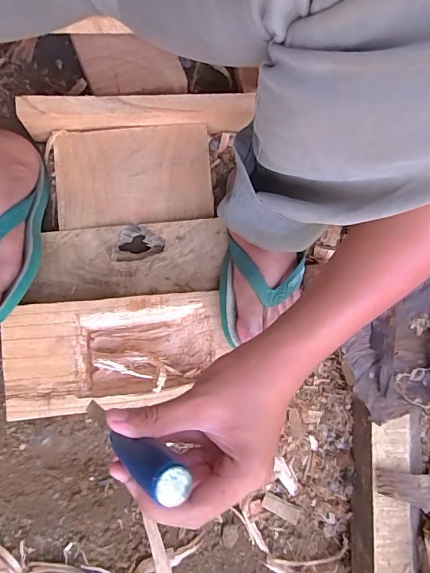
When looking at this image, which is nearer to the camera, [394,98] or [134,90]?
[394,98]

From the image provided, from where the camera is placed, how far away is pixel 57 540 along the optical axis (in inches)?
17.22

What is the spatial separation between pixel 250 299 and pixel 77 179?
0.865 ft

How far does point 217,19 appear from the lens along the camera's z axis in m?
0.231

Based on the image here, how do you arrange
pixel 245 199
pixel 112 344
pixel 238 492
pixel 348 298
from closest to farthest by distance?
pixel 238 492, pixel 348 298, pixel 245 199, pixel 112 344

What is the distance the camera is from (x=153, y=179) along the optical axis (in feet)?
1.721

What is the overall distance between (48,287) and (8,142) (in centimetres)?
17.2

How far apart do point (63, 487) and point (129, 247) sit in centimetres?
28.3

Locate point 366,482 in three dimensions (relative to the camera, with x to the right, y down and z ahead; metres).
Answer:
(0.158, 0.206, 0.437)

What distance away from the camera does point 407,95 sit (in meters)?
0.142

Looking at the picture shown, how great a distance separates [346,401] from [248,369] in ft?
0.814

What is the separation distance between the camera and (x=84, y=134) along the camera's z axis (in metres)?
0.518

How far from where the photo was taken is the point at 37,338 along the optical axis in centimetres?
43.8

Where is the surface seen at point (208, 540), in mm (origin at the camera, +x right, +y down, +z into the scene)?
(-7, 286, 470)

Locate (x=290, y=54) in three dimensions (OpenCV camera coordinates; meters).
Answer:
(0.032, -0.097, 0.174)

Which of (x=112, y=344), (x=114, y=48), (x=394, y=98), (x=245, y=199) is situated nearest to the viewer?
(x=394, y=98)

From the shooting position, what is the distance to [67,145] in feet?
1.682

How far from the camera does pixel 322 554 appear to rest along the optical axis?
0.474 m

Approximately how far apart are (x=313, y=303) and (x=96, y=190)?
1.105 ft

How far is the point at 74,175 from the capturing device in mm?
511

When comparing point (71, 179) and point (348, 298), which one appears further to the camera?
point (71, 179)

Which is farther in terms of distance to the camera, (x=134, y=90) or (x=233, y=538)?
(x=134, y=90)
